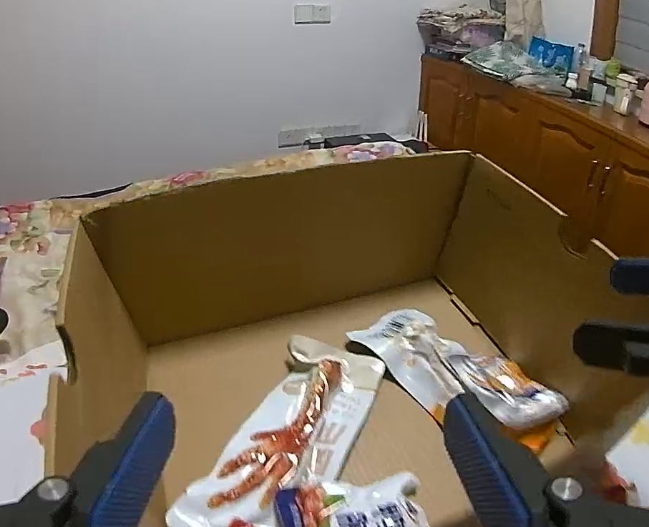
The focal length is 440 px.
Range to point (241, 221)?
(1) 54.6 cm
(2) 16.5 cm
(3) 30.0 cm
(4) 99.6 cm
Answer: (3) 30.0 cm
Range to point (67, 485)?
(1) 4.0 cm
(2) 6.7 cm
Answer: (2) 6.7 cm
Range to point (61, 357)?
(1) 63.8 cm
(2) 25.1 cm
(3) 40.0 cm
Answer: (1) 63.8 cm
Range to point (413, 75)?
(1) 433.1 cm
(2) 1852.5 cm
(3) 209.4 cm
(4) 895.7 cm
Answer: (3) 209.4 cm
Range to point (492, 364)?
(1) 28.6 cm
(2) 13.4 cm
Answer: (1) 28.6 cm
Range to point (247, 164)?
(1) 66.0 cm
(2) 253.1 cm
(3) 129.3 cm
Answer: (3) 129.3 cm
